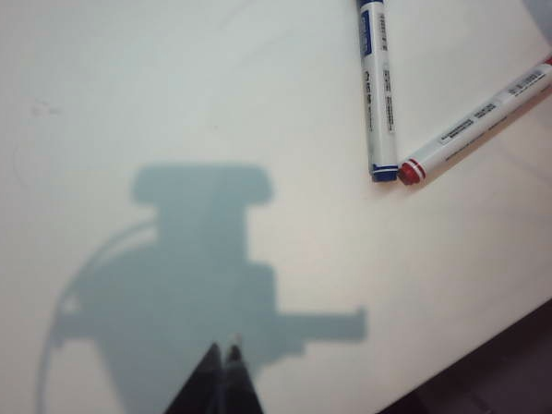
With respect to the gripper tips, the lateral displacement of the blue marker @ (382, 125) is 8 centimeters right.
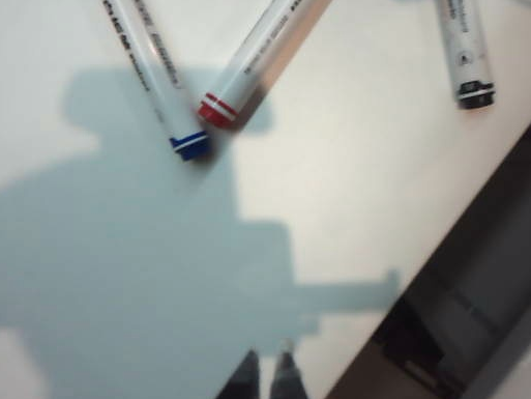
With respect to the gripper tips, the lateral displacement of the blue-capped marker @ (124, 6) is 7 centimeters left.
